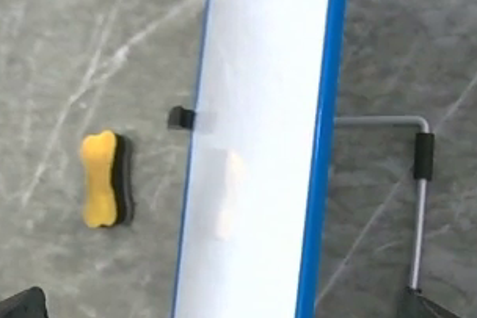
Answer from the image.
- Please, the length of the yellow eraser near (107, 148)? Report lengths in centimetres.
- 7.2 centimeters
- How wide does the yellow eraser near (107, 148) measure? Report lengths in centimetres.
- 3.1 centimeters
- From the whiteboard near (261, 143), how far is the yellow eraser near (107, 148)? Report lengths in centimetres.
- 22.4 centimeters
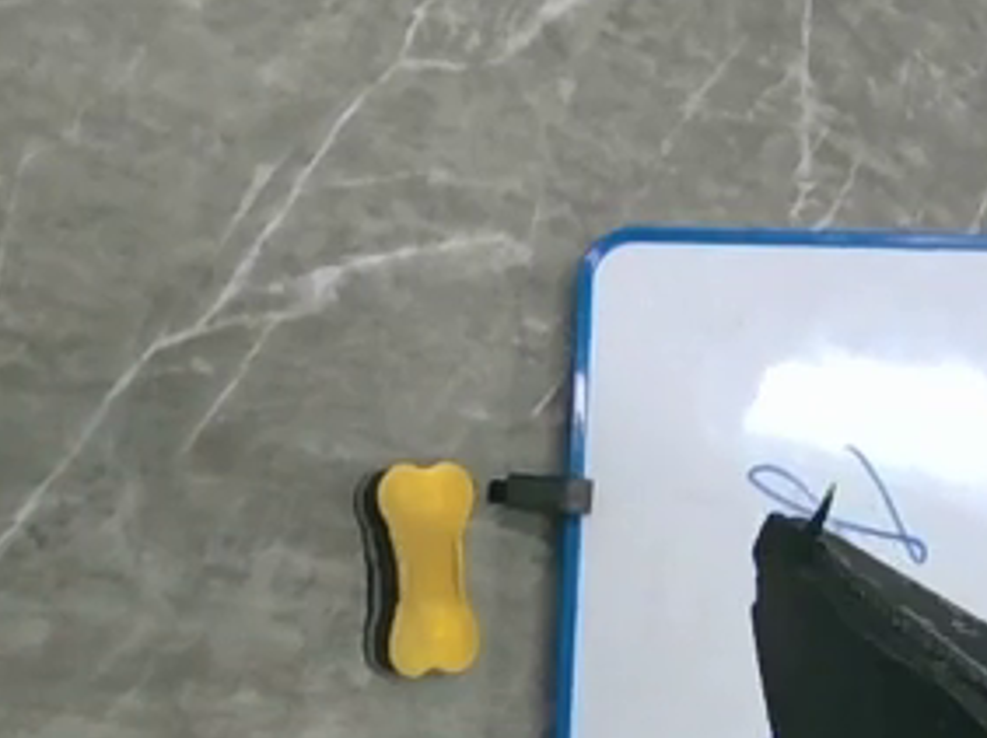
- From the yellow eraser near (411, 505), how far is the whiteboard near (971, 386)? Report lengths in centimetres.
- 20.7 centimeters
